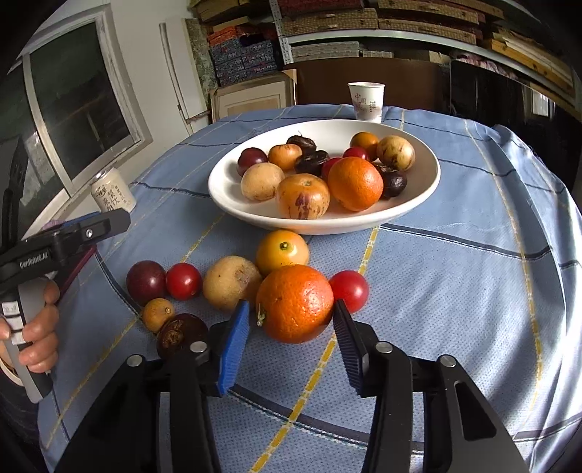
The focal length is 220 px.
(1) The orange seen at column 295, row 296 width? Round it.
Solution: around 0.04 m
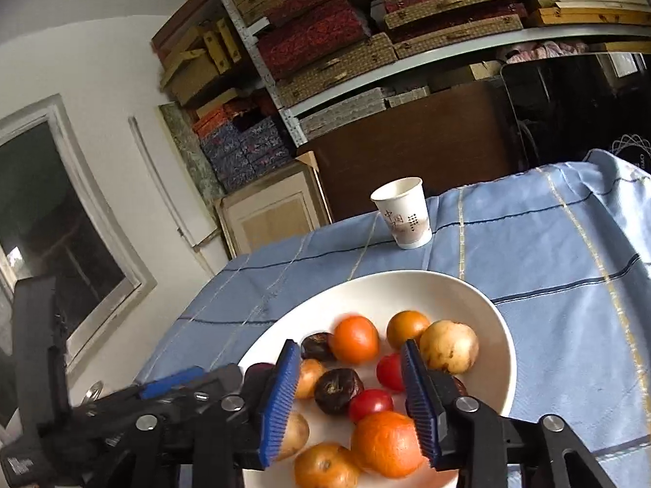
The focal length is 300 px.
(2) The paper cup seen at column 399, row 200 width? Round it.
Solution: around 0.06 m
